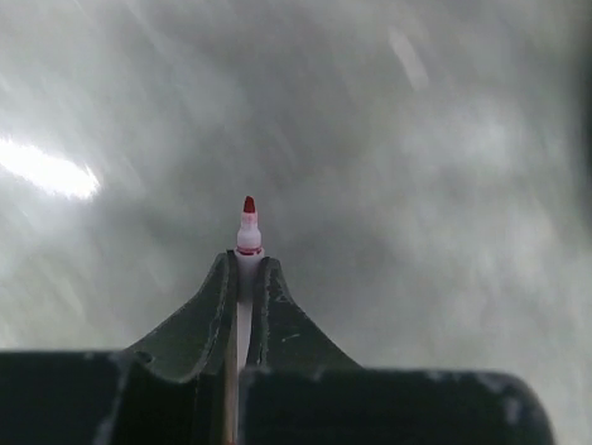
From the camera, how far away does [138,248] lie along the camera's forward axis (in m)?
0.157

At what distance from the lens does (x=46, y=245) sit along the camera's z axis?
0.492 feet

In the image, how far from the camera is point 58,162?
0.141 meters

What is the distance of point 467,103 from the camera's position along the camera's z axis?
0.538 ft

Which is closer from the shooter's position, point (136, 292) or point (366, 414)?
point (366, 414)

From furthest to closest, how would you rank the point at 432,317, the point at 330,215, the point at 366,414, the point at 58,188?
the point at 432,317
the point at 330,215
the point at 58,188
the point at 366,414

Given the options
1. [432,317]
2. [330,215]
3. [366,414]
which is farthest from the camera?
[432,317]

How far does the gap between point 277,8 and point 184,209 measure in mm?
66

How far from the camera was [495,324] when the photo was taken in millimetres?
204

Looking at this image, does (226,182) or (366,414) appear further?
(226,182)

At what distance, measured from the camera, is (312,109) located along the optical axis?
153 millimetres

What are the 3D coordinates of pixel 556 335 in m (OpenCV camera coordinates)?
(0.110, 0.048, 0.214)

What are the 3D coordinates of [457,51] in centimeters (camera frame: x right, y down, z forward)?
(5.1, -5.4, 15.6)

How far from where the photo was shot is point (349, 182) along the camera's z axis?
0.165 meters

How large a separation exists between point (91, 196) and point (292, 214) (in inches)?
2.50

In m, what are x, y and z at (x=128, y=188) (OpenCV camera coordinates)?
(-0.052, -0.010, 0.149)

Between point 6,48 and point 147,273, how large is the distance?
3.05 inches

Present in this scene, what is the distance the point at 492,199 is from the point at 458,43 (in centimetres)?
5.7

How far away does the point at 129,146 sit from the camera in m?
0.144

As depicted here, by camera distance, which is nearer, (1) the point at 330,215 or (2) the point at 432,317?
(1) the point at 330,215

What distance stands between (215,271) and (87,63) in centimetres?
6.8

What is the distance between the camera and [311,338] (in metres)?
0.087

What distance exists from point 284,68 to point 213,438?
0.111 meters
